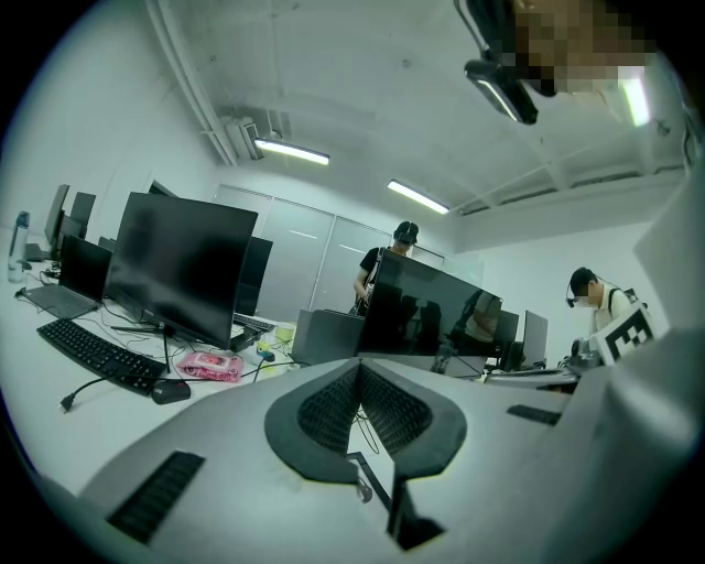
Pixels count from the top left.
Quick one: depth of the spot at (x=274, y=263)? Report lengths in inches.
107.1 in
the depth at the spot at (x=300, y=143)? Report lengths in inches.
101.2 in
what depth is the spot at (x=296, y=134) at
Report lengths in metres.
2.357 m
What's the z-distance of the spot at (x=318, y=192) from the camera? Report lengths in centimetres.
291.3 cm
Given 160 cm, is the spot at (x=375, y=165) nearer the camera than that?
Nope
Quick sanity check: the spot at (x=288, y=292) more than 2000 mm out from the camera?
Yep
